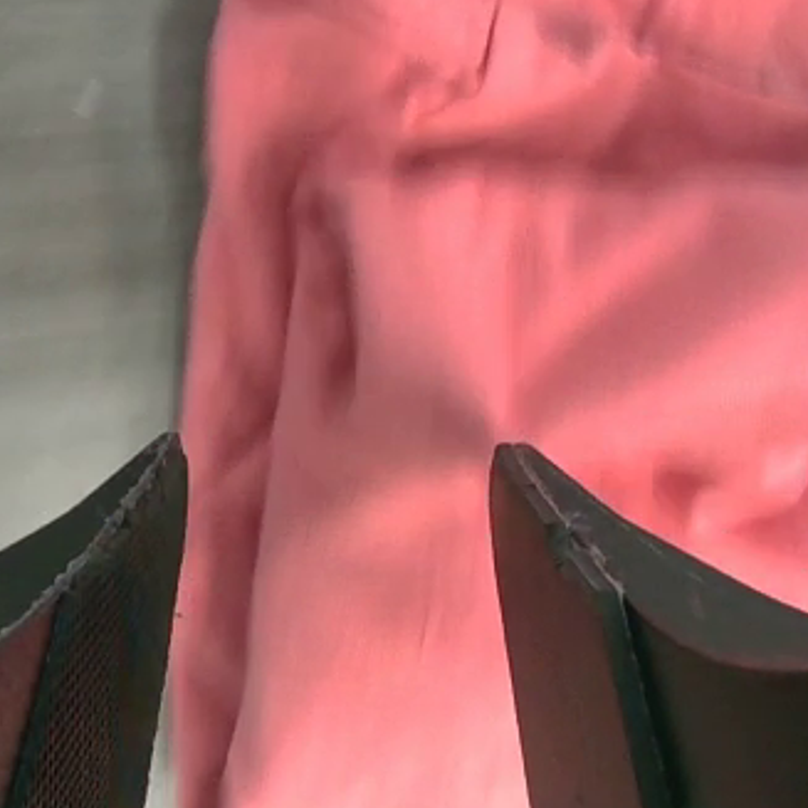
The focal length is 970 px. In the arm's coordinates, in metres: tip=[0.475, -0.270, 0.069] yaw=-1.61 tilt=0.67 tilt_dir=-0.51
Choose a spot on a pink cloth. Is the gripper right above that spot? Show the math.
Pink cloth: pixel (572, 181)
Going straight down, the gripper lands at: (319, 429)
Gap right in the image ≈ 0.051 m
Gap up in the image ≈ 0.037 m
Image right, in the arm's axes = (cos(yaw), sin(yaw)) = (cos(-1.61), sin(-1.61)) = (-0.039, -0.999)
Image up, in the arm's axes = (-sin(yaw), cos(yaw)) = (0.999, -0.039)
Move = gap right * image right + gap up * image up = 0.051 * (-0.039, -0.999) + 0.037 * (0.999, -0.039) = (0.035, -0.052) m
Goal = tip + move = (0.475, -0.270) + (0.035, -0.052) = (0.510, -0.322) m
Distance to move = sqrt(0.035^2 + (-0.052)^2) = 0.063 m
Lined up (within 0.02 m)? 0.063 >= 0.02, so no
